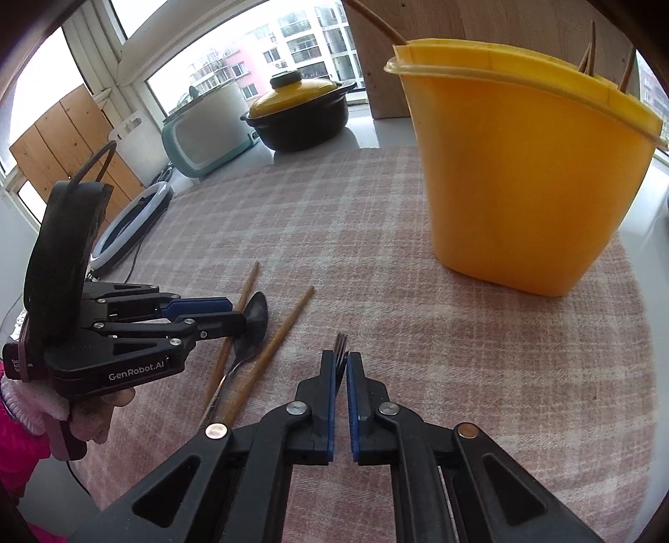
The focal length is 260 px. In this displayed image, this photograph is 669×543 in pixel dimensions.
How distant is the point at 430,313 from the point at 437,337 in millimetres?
17

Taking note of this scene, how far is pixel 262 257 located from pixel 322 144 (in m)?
0.226

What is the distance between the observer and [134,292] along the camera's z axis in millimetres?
154

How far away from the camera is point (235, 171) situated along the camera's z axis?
381mm

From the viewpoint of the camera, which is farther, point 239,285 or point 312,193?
point 312,193

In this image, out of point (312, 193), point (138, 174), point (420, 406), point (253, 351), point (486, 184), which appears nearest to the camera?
point (486, 184)

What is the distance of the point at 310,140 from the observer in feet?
1.107

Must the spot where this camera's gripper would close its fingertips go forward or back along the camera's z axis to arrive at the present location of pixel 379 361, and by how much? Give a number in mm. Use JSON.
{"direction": "forward", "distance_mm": 21}

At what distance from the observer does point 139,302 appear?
0.147 meters

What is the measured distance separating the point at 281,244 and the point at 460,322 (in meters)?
0.167

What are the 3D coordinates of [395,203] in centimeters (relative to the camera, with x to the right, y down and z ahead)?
(5.4, -8.1, 22.3)

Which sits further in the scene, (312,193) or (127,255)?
(127,255)

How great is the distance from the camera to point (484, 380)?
4.89 inches

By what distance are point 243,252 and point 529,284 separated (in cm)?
24.7

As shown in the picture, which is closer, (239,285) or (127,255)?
(239,285)

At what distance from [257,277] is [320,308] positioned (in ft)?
0.236

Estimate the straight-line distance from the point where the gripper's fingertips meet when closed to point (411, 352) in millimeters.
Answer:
48

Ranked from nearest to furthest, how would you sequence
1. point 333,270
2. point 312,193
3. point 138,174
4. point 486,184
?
1. point 486,184
2. point 333,270
3. point 312,193
4. point 138,174

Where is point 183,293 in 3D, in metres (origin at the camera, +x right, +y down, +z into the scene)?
(-0.163, 0.002, 0.240)

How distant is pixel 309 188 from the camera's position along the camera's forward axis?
0.899ft

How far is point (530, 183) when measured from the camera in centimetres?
7.9

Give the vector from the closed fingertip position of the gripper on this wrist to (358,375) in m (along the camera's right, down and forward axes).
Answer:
(0.008, -0.002, -0.028)

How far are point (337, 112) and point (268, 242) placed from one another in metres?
0.240

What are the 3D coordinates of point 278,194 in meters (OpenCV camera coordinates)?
(-0.070, -0.115, 0.286)

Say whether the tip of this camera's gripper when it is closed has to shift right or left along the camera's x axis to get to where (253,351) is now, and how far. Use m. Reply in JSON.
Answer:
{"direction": "left", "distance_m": 0.061}

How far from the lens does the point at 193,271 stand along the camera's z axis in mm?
254

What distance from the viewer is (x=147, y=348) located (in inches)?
4.26
